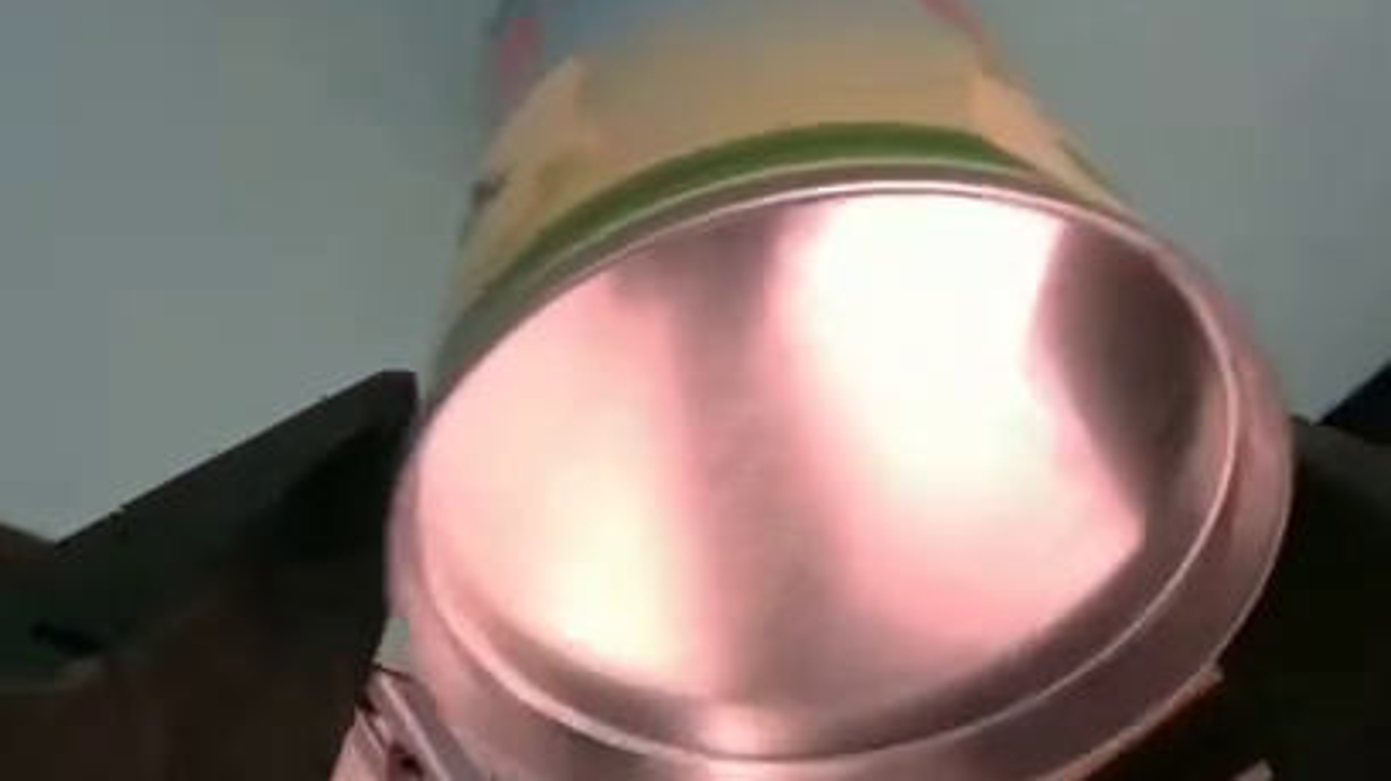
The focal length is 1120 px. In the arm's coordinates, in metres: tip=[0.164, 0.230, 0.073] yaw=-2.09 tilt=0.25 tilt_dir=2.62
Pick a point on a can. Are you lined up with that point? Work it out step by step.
Can: at (850, 482)
Where the gripper would land: (811, 439)
Error right in the image: about 0.000 m
Error up in the image: about 0.014 m, ignoring height (the point only appears below the landing spot because of the viewpoint)
Image right, in the arm's axes = (cos(yaw), sin(yaw)) = (cos(-2.09), sin(-2.09)) = (-0.496, -0.868)
Image up, in the arm's axes = (-sin(yaw), cos(yaw)) = (0.868, -0.496)
Move = error right * image right + error up * image up = 0.000 * (-0.496, -0.868) + 0.014 * (0.868, -0.496) = (0.012, -0.007) m
Goal = tip + move = (0.164, 0.230) + (0.012, -0.007) = (0.176, 0.223) m
Length of the move = sqrt(0.012^2 + (-0.007)^2) = 0.014 m
Lined up (within 0.02 m)? 0.014 < 0.02, so yes
